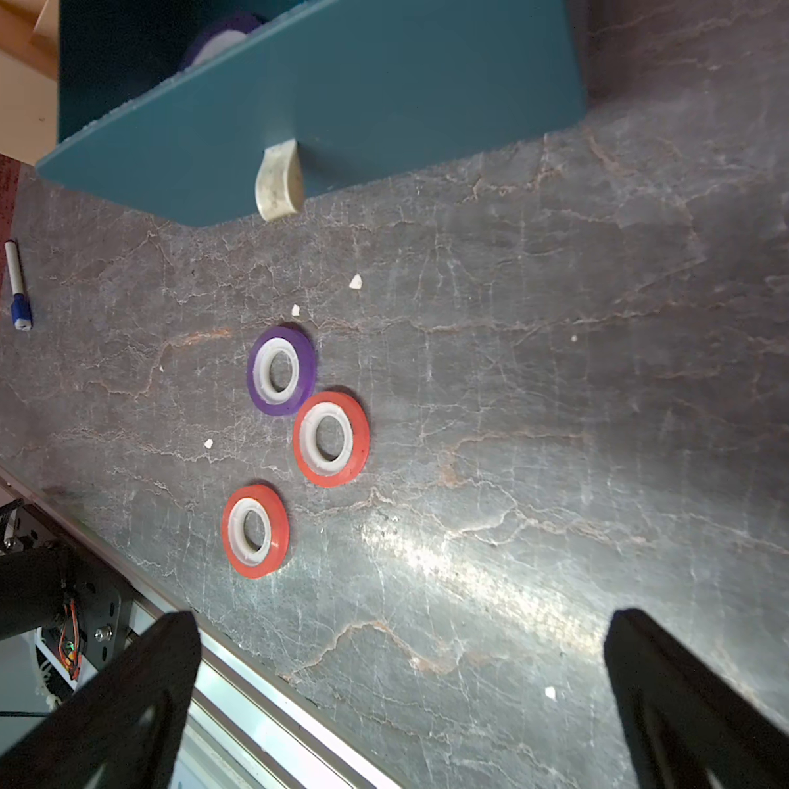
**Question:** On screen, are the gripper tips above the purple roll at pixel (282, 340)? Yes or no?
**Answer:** no

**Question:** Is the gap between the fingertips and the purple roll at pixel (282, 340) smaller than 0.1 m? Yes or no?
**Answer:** no

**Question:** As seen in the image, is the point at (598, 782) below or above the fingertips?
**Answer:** below

